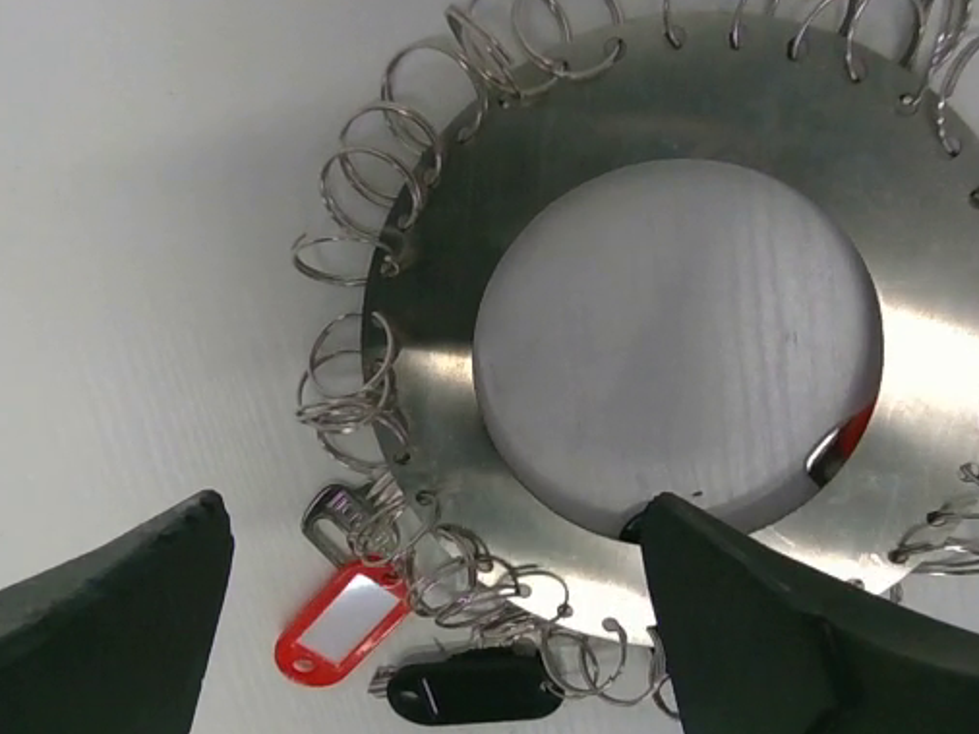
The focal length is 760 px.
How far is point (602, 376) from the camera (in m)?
0.17
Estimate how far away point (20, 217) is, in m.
0.19
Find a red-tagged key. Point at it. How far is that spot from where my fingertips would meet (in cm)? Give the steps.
Where the fingertips would meet: pixel (436, 507), depth ~ 14.9 cm
Red-tagged key: pixel (356, 607), depth ~ 20.3 cm
Forward = object depth - fingertip depth = 20.3 - 14.9 = 5.4 cm
Right of the fingertips ~ -2.2 cm
Down from the fingertips ~ 3.3 cm
Distance = sqrt(forward**2 + right**2 + down**2) = sqrt(5.4**2 + (-2.2)**2 + 3.3**2) = 6.7 cm
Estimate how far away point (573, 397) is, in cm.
17.5
